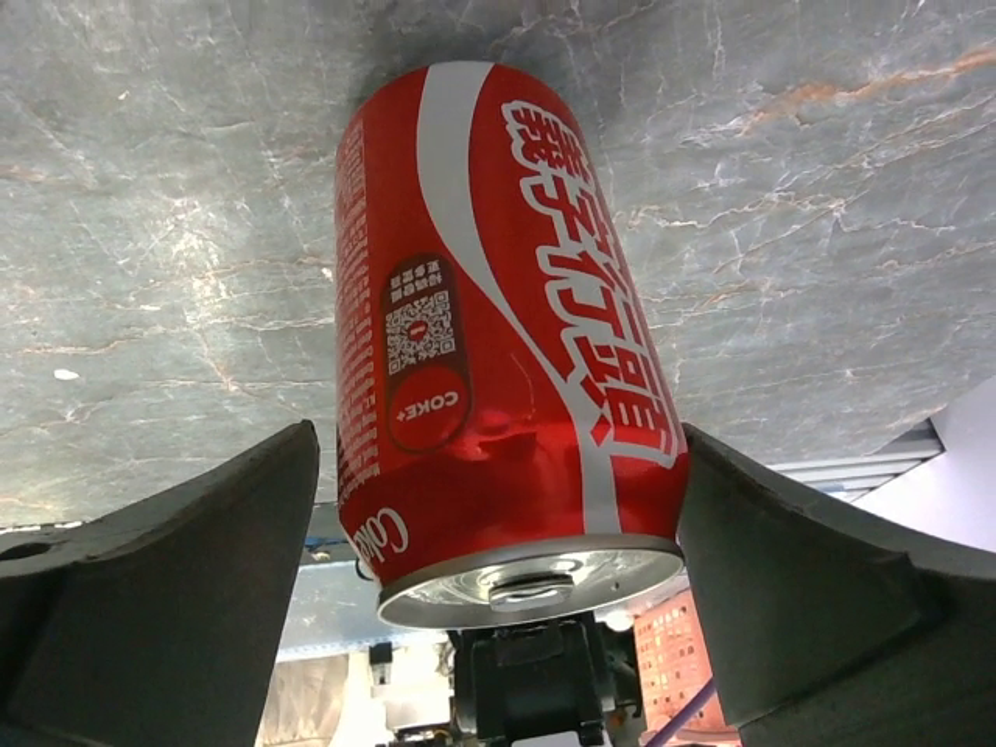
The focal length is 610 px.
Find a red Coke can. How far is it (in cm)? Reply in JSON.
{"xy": [514, 459], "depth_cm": 9.0}
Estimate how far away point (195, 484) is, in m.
0.10
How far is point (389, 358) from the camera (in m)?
0.10
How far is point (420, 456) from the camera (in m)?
0.09
